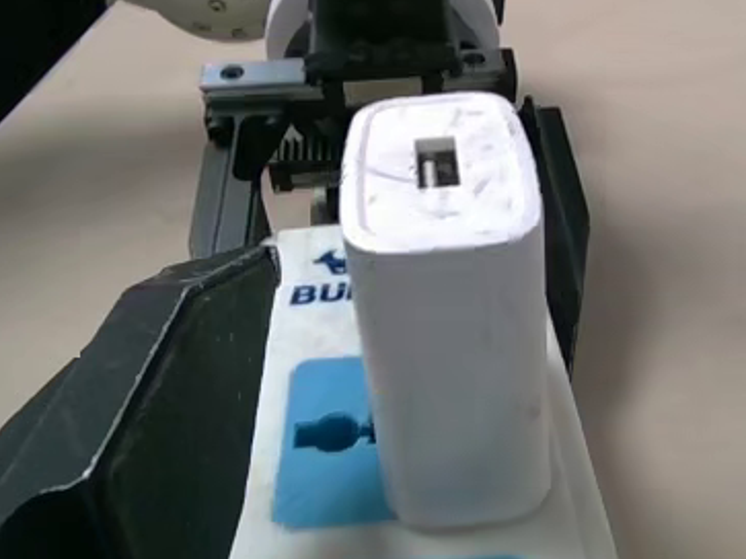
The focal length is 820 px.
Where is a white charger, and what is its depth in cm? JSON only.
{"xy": [444, 317], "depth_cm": 10.3}
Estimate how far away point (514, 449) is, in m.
0.11
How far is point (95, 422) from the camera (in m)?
0.06
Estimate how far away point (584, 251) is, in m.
0.18
